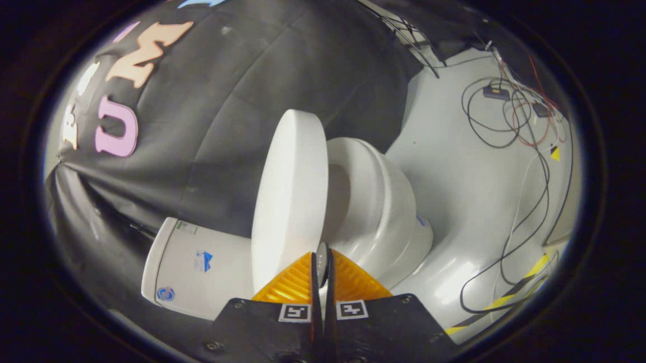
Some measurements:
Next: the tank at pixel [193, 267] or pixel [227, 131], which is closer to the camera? the tank at pixel [193, 267]
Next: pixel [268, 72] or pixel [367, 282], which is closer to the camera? pixel [367, 282]
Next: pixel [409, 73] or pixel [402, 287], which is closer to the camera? pixel [402, 287]
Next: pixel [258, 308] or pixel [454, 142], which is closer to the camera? pixel [258, 308]
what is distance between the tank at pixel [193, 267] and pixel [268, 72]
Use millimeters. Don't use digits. seven hundred twenty-five millimetres
